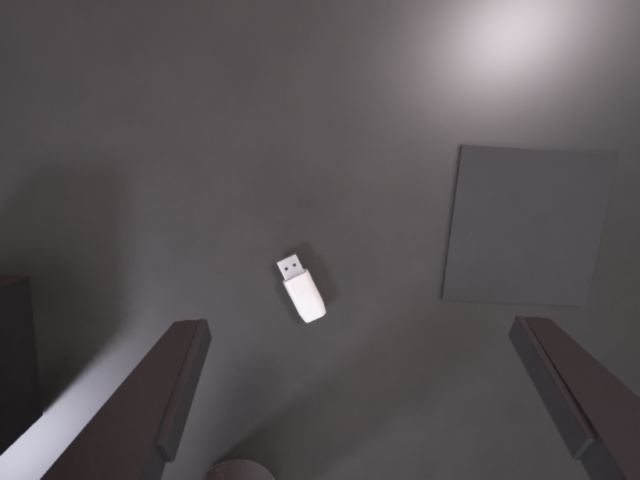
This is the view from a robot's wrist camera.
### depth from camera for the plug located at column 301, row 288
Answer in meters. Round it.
0.22 m

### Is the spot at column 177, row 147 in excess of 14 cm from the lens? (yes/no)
Yes

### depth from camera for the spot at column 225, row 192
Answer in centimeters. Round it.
21 cm

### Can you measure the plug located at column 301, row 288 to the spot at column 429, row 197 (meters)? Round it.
0.09 m

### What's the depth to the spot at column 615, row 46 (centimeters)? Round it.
21 cm

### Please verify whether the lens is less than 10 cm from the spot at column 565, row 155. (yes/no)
No

